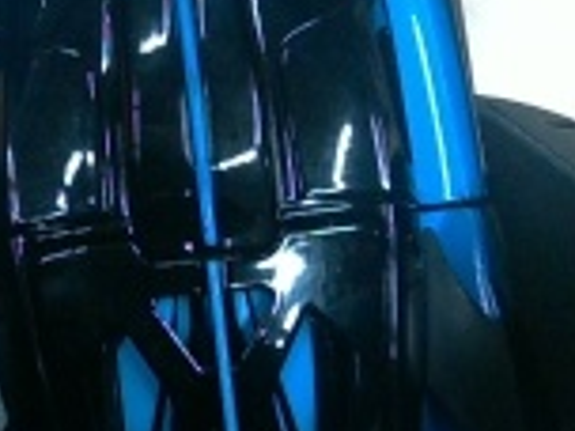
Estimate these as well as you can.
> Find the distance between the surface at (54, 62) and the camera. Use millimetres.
76 mm.
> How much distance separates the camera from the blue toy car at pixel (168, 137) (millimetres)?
75 mm.
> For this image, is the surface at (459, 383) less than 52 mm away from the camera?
No.
